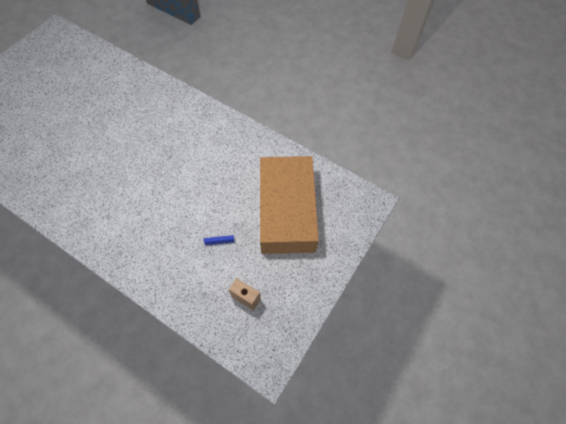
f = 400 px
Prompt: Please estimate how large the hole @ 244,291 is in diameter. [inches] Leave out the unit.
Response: 0.6

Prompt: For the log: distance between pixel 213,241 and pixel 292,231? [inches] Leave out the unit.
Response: 8.0

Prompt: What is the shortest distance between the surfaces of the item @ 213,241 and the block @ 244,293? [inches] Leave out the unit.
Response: 4.5

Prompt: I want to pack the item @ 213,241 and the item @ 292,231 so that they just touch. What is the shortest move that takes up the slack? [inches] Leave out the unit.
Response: 2.7

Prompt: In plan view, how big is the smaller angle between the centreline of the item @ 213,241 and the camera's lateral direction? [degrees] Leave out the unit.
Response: 7

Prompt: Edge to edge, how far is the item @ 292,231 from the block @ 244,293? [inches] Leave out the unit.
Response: 3.8

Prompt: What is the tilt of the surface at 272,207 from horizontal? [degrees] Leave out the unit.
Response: 0

